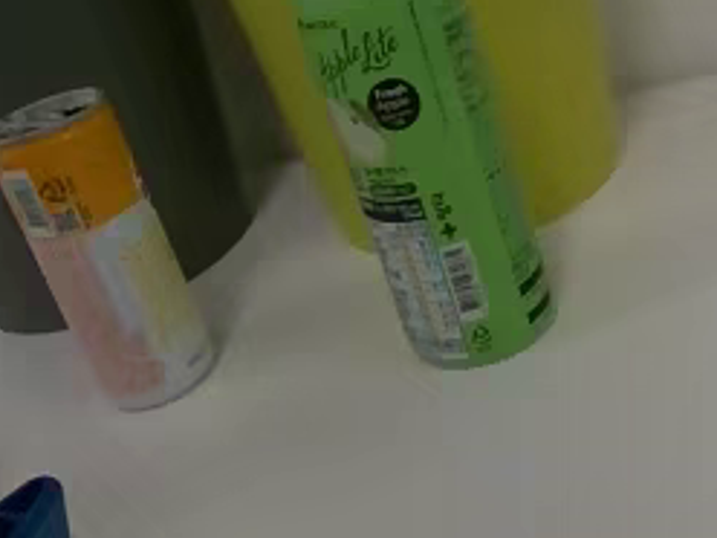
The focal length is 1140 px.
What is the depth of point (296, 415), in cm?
45.9
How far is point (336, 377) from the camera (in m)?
0.48
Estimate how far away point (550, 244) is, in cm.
53.4
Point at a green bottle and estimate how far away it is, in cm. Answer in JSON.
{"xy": [388, 36], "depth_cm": 39.8}
